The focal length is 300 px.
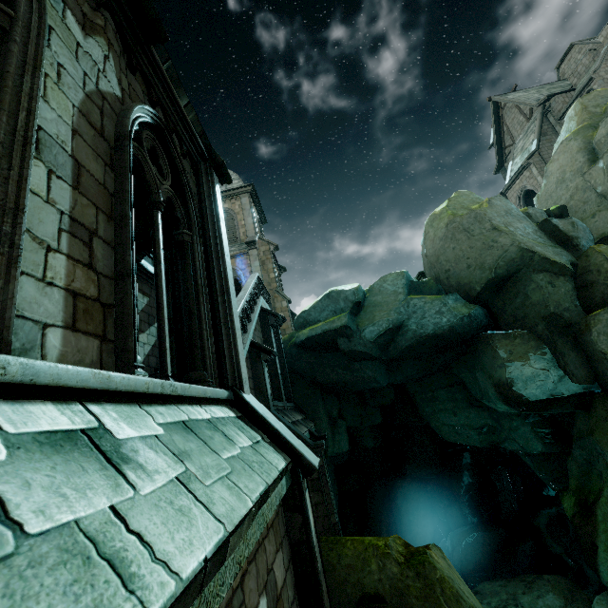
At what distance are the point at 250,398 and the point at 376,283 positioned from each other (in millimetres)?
11370

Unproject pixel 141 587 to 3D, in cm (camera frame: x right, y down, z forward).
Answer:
(-65, 112, 120)

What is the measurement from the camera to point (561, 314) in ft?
35.2

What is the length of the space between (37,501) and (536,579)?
66.9 ft

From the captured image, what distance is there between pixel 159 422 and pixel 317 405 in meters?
14.7

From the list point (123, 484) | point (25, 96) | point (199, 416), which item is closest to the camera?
point (123, 484)

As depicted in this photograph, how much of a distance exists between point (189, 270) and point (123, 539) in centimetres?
426

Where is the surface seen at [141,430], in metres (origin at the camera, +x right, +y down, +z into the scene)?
(-1.20, 0.94, 2.25)

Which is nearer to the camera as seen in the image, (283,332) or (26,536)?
(26,536)

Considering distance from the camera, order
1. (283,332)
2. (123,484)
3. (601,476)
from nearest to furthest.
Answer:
(123,484)
(601,476)
(283,332)

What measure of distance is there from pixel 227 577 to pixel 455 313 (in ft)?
41.8

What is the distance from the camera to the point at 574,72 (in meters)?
26.0

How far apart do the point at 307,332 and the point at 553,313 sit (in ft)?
33.3

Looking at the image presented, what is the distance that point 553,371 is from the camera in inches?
429

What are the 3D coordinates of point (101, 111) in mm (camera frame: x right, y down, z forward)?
(-2323, -2204, 3482)

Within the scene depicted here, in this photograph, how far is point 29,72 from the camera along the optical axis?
7.75ft

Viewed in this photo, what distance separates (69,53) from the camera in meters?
3.12

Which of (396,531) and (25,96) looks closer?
(25,96)

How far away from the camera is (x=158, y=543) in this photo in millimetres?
1459

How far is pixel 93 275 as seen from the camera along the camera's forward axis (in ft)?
8.87

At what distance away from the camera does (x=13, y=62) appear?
224cm

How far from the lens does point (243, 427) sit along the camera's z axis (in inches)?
171

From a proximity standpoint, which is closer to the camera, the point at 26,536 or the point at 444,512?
the point at 26,536
